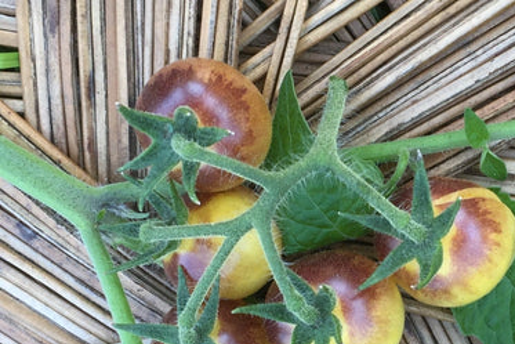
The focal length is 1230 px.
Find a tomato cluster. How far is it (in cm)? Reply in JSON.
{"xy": [323, 268], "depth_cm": 30.8}
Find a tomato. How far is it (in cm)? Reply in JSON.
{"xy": [461, 245], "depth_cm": 30.0}
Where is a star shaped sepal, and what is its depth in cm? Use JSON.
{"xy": [409, 245], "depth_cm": 26.8}
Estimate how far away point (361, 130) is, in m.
0.337
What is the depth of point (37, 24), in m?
0.328
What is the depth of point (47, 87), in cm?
33.3
